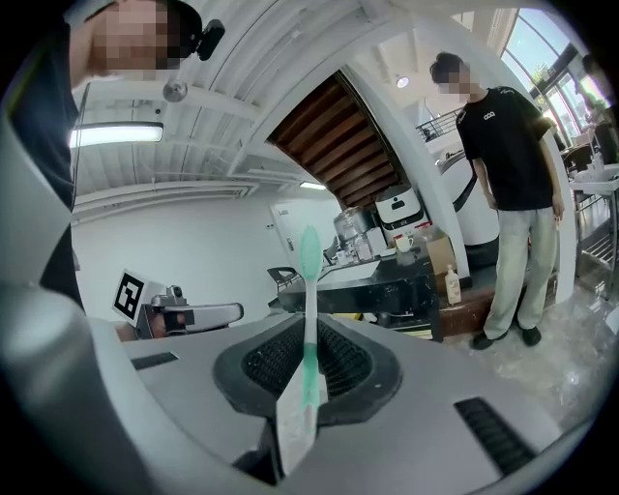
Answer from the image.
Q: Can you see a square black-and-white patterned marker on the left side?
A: Yes, there is one.
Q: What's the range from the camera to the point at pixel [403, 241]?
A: about 0.81 m
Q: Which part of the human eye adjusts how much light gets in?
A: The iris
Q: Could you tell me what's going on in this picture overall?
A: A fisheye view looks past a gripper holding a slim upright object with a green oval head. Around it is a bright indoor space with white walls, a cluttered dark counter and a wooden-slatted area overhead. One person leans in at the upper left, and another in a black top and pale trousers stands on the right.
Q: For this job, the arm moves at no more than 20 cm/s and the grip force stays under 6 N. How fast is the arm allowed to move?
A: The arm may move at up to 20 cm/s.
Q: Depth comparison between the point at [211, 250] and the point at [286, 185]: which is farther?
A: the point at [286, 185]
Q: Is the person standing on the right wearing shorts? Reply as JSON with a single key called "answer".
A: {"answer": "no"}
